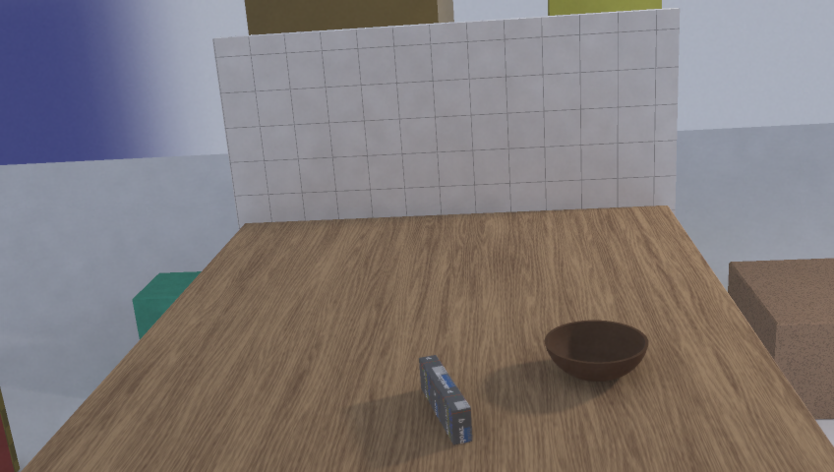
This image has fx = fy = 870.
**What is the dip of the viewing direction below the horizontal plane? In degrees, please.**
18

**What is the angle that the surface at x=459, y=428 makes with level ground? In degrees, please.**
90

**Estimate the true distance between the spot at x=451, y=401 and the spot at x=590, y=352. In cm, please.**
19.1

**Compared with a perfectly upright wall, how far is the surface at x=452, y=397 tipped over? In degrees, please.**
90

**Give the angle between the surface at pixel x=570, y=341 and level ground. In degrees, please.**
56

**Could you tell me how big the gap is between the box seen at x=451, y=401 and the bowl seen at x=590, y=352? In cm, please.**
10.0

